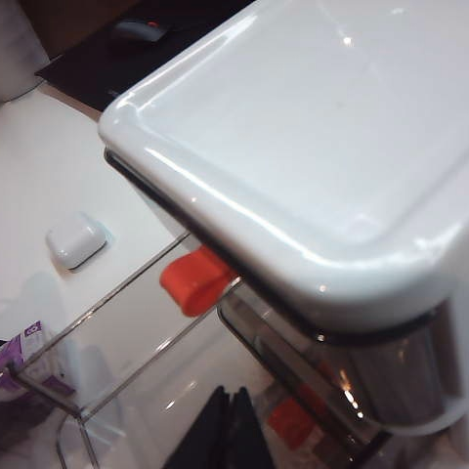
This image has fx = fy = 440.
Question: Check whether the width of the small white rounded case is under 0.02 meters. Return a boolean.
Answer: False

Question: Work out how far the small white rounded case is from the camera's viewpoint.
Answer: 0.369 meters.

